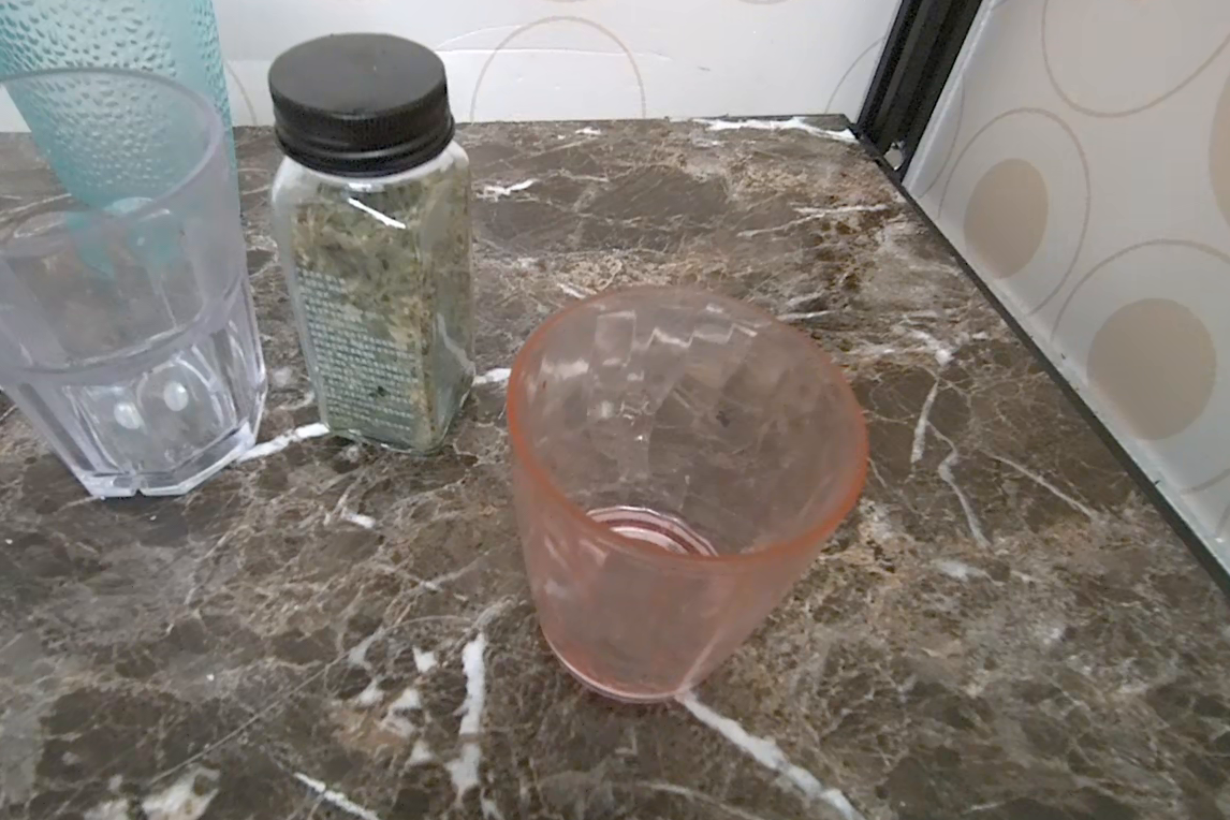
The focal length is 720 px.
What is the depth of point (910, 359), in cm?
28.2
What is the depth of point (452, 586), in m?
0.209
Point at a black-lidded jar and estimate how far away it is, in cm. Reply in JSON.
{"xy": [371, 180], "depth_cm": 17.0}
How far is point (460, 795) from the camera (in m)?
0.174
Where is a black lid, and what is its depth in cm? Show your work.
Position in the image: (357, 91)
Edges: (274, 117), (446, 92)
Span in the image = √((446 - 274)² + (117 - 92)²) = 174 px
True span ≈ 4.0 cm
Depth = focal length × true span / span in the image = 720 × 4.0 / 174 = 16.6 cm
